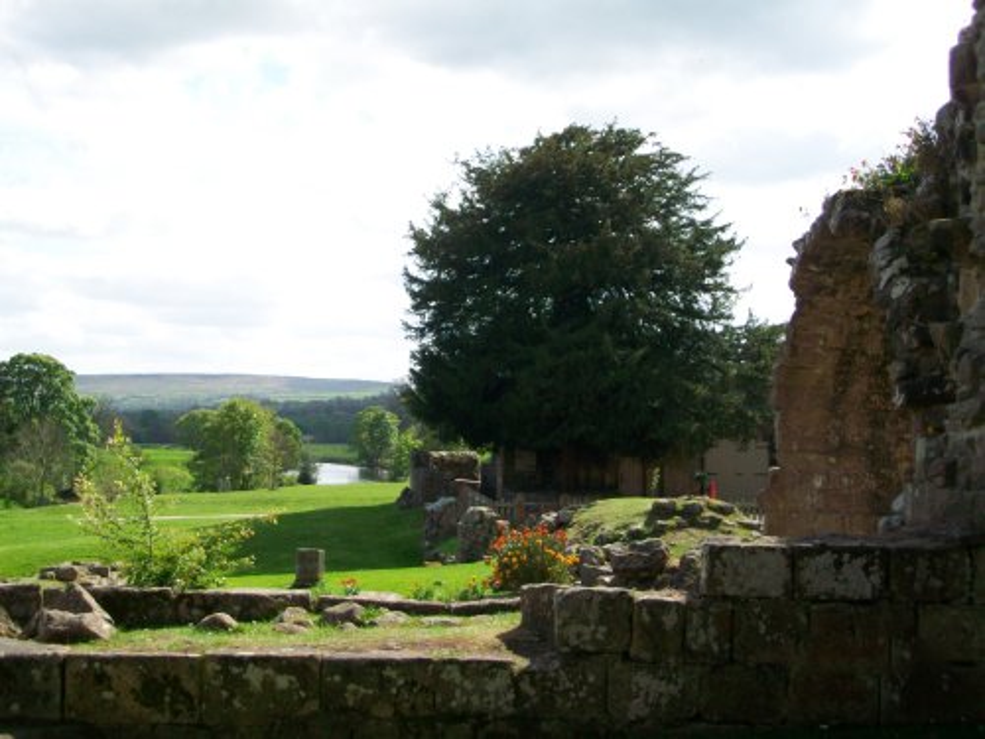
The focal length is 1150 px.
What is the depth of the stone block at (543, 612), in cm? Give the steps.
Opposite edges: (541, 583), (541, 640)
Physical size ≈ 34.9 cm
Apparent size = 640 − 583 = 57 px
Distance = focal length × physical size ÷ apparent size = 1150 × 34.9 ÷ 57 = 704.1 cm
